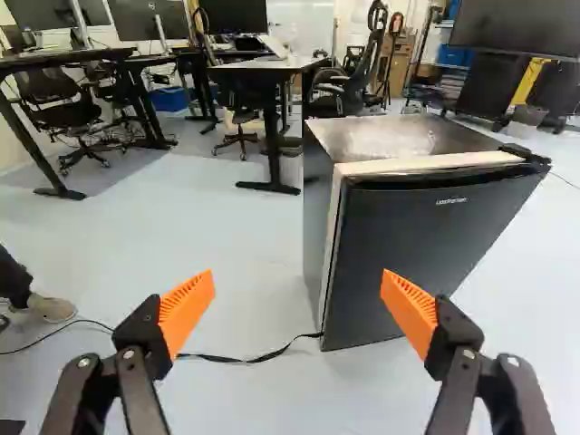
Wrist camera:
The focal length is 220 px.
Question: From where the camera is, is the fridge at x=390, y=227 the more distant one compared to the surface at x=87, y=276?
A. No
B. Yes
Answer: A. No

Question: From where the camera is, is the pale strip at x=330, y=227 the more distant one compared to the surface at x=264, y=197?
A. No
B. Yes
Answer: A. No

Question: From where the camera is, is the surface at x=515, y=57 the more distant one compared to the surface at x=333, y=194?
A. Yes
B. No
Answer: A. Yes

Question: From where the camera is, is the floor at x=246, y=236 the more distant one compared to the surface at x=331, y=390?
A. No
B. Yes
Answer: B. Yes

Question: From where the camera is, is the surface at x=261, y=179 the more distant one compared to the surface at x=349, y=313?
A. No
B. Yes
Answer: B. Yes

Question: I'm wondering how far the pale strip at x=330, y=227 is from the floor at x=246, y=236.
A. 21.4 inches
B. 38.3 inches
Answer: B. 38.3 inches

